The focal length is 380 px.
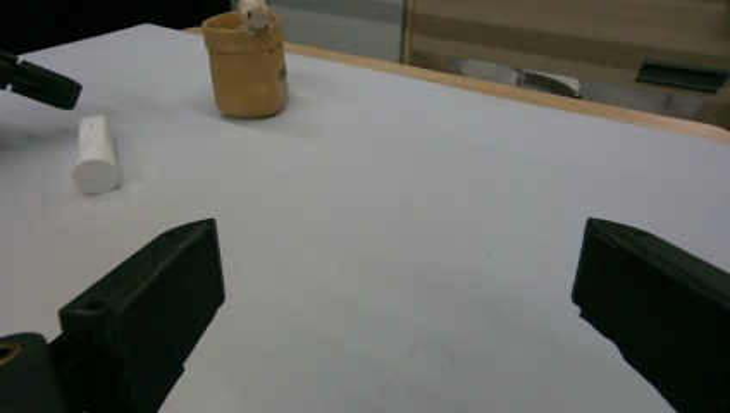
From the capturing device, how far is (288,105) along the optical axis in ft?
1.23

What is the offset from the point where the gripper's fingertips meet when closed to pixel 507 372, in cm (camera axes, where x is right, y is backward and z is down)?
(5.4, -5.2, 6.7)

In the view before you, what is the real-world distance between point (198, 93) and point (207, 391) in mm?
330

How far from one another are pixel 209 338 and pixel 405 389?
9.3cm

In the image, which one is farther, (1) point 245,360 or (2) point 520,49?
(2) point 520,49

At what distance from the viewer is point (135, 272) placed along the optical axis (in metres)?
0.07

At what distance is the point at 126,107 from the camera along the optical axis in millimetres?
367

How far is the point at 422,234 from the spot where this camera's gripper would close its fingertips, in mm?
123

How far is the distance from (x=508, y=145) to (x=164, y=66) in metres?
0.41

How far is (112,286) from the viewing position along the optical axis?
6.3cm

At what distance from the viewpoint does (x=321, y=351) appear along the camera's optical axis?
0.562 feet

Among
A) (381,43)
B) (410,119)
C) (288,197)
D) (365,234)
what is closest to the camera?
(365,234)

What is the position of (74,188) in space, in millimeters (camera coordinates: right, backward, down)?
(-206, -264, -13)

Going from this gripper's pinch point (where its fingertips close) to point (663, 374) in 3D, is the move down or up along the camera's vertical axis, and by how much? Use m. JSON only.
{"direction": "down", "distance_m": 0.025}

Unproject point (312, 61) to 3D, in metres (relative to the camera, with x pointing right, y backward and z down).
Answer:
(-0.066, -0.478, -0.186)

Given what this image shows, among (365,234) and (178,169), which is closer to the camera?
(365,234)

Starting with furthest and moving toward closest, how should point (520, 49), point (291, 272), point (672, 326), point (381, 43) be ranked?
point (381, 43) → point (520, 49) → point (291, 272) → point (672, 326)

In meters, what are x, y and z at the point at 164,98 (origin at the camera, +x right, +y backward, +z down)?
(-0.207, -0.385, -0.111)

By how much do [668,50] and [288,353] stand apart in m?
1.41

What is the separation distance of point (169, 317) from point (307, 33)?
171.1 cm

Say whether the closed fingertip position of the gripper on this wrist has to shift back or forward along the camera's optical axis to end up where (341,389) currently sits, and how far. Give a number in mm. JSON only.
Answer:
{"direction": "forward", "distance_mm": 46}

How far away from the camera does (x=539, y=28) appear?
4.025ft

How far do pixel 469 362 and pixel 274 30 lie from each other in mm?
301

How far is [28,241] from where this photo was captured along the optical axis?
0.22m

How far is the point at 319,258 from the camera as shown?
8.49 inches

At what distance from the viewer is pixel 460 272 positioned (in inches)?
8.22

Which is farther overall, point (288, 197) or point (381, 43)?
point (381, 43)
